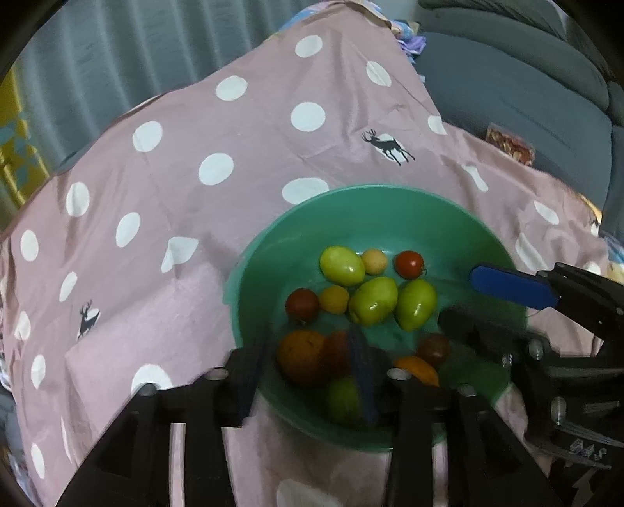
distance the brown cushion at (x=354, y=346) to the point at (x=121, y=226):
not in this picture
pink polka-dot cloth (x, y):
(x=218, y=172)
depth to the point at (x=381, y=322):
19.6 centimetres
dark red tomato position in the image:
(x=302, y=305)
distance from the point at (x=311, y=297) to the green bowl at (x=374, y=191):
11.0 centimetres
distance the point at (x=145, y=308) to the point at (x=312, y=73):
50.5 centimetres
